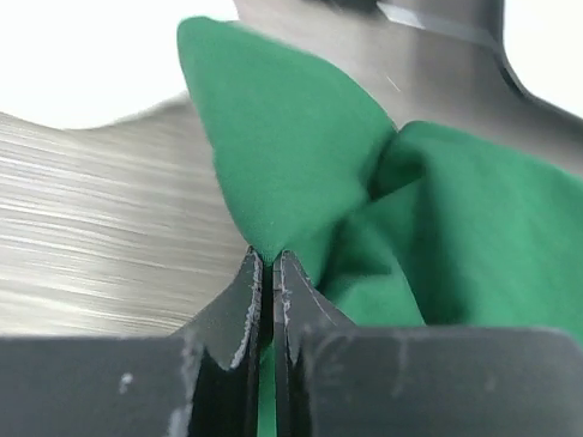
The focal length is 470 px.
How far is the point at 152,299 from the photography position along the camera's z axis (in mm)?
308

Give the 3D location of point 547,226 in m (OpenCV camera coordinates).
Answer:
(0.120, 0.004, 0.222)

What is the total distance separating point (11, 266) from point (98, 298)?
0.192ft

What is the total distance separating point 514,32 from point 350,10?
146 millimetres

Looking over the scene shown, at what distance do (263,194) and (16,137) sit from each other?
0.227 metres

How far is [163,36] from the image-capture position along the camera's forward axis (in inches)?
12.65

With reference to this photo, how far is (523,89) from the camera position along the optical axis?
0.265m

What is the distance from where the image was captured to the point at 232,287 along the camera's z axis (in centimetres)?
11.3

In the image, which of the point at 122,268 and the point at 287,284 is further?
the point at 122,268

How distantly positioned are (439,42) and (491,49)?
0.048 metres

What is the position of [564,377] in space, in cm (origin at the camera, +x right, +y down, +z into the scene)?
(1.9, 1.1, 3.4)

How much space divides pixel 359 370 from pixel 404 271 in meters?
0.199

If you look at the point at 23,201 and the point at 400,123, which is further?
the point at 400,123

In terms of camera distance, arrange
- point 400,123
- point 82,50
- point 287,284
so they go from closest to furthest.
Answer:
point 287,284
point 82,50
point 400,123

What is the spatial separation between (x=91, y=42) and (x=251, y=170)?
0.200 m

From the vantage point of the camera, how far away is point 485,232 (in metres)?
0.215

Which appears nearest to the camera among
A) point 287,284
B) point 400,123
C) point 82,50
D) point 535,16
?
point 287,284

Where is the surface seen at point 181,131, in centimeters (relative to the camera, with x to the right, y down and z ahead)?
(-7.9, -6.3, 33.5)

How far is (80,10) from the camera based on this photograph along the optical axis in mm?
303

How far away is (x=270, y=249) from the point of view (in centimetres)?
15.7

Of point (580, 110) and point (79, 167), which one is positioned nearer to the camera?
point (580, 110)

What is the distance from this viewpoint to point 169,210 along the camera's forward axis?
0.322m

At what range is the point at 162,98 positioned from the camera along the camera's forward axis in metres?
0.333
